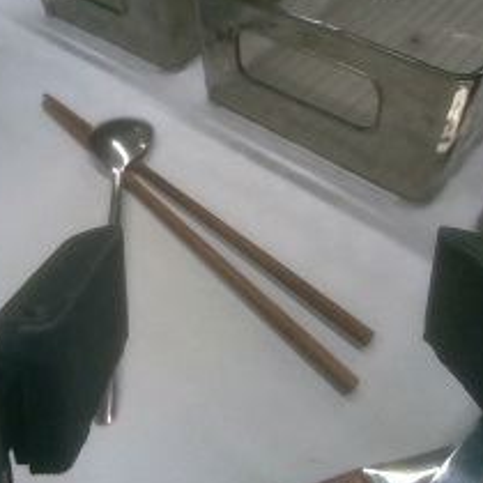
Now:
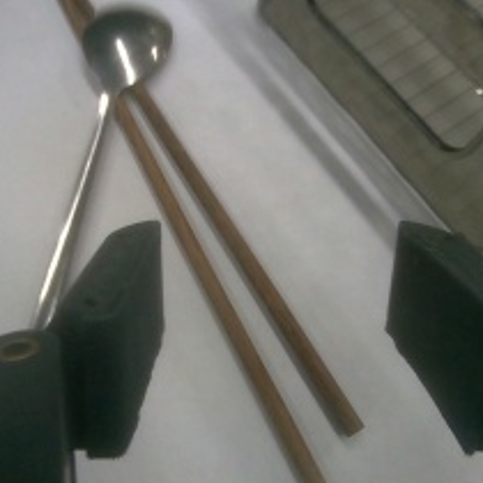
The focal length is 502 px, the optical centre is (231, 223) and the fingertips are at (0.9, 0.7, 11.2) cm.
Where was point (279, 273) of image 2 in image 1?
[277, 251]
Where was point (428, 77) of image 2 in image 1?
[336, 92]
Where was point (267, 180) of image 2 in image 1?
[249, 197]
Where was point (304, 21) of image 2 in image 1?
[245, 91]
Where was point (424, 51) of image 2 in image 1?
[329, 81]
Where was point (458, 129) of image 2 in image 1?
[366, 114]
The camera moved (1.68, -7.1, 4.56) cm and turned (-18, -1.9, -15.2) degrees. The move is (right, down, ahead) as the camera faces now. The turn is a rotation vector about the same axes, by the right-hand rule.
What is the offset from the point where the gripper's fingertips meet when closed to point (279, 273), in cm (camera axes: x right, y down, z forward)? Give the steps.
Same point in image 1: (277, 251)
Lens distortion: small
Without the rotation = (277, 251) rotated by (18, 1.9, 15.2) degrees = (307, 106)
Disparity in y = 106 − 273 = -167 px
Pixels from centre = 106 − 223 = -117 px
Depth = (focal length × move down − pixels from centre × move ahead) / disparity = (502 × (-7.1) − (-117) × 4.56) / (-167) = (-3564.2 − (-533.52)) / (-167) = -3030.68 / (-167) = 18.1 cm
Right of the camera = (x − centre x) × depth / focal length = (279 − 231) × 18.1 / 502 = 1.7 cm
Down from the camera = (y − centre y) × depth / focal length = (273 − 223) × 18.1 / 502 = 1.8 cm
Offset = (right, down, depth) − fingertips = (1.7, 1.8, 18.1) − (0.9, 0.7, 11.2) = (0.8, 1.1, 6.9) cm
Would the fingertips close on that exact spot? no
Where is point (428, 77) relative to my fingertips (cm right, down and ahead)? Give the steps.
Same point in image 1: (336, 92)
Lens distortion: small
Without the rotation = (336, 92) rotated by (18, 1.9, 15.2) degrees = (427, -56)
Disparity in y = -56 − 77 = -133 px
Pixels from centre = -56 − 223 = -279 px
Depth = (focal length × move down − pixels from centre × move ahead) / disparity = (502 × (-7.1) − (-279) × 4.56) / (-133) = (-3564.2 − (-1272.24)) / (-133) = -2291.96 / (-133) = 17.2 cm
Right of the camera = (x − centre x) × depth / focal length = (428 − 231) × 17.2 / 502 = 6.7 cm
Down from the camera = (y − centre y) × depth / focal length = (77 − 223) × 17.2 / 502 = -5.0 cm
Offset = (right, down, depth) − fingertips = (6.7, -5.0, 17.2) − (0.9, 0.7, 11.2) = (5.8, -5.7, 6.0) cm
Would the fingertips close on that exact spot? no
